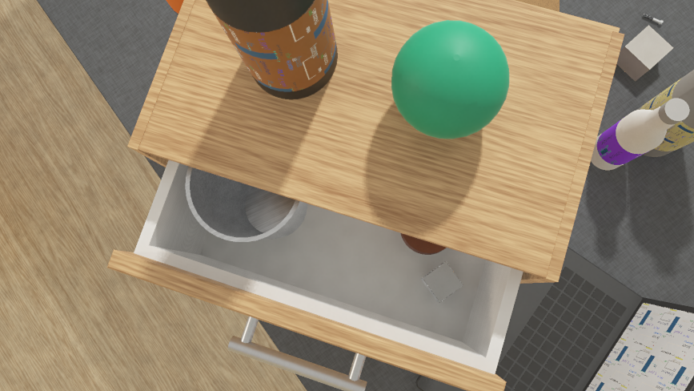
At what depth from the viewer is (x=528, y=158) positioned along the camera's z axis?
0.346 m

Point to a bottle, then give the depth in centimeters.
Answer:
(636, 134), 79.0 centimeters

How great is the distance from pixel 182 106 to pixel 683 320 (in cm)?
73.5

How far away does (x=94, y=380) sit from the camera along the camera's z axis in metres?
1.850

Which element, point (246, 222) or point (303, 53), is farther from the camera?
point (246, 222)

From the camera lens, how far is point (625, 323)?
0.890 meters

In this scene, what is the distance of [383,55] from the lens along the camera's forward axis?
362mm

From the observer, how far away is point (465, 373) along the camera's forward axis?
33.7 centimetres

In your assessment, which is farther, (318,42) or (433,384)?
(433,384)

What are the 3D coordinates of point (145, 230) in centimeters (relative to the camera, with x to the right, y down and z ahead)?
(-13.8, 2.4, 39.0)

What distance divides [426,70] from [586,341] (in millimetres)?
740

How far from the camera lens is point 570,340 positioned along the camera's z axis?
89.1cm

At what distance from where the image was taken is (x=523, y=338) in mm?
896

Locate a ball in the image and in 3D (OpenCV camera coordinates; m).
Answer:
(450,79), at (0.053, -0.059, 0.291)

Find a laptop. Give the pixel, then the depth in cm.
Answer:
(595, 341), 88.7 cm

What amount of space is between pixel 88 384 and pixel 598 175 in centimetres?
167.6

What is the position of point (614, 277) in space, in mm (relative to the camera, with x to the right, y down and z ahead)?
(428, 131, 913)

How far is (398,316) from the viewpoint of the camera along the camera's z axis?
47.9 centimetres

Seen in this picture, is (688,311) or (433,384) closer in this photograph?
(688,311)

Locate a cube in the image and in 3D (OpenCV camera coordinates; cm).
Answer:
(643, 53), at (47.5, -22.8, 91.5)

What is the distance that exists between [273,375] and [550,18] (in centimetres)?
165.1
